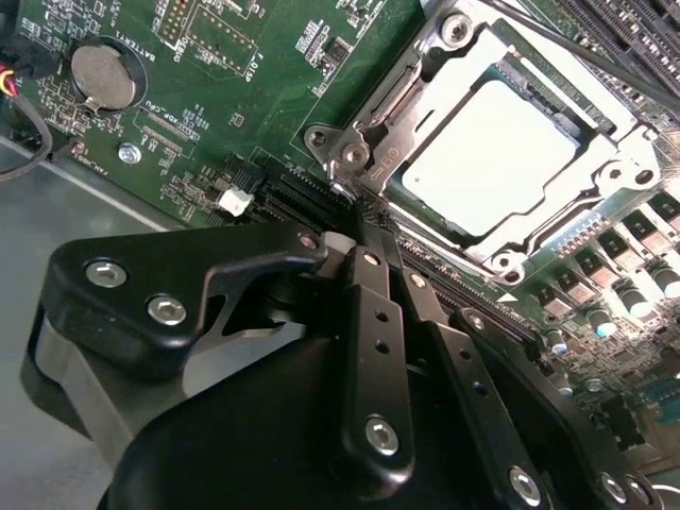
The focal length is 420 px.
(1) The spot at pixel (219, 273) and the cpu cover at (622, 176): which is further from the camera? Reply in plain English.
Solution: Of the spot at pixel (219, 273) and the cpu cover at (622, 176), the one sitting further away is the cpu cover at (622, 176).
(2) Which lies at the greater depth: the spot at pixel (384, 320) or the spot at pixel (71, 172)? Reply in plain English.
Solution: When the spot at pixel (384, 320) and the spot at pixel (71, 172) are compared by camera distance, the farther is the spot at pixel (71, 172).
(3) What's the depth of the spot at pixel (414, 51) in this frame? Reply in plain English.
Solution: From the lens, the spot at pixel (414, 51) is about 11.8cm away.
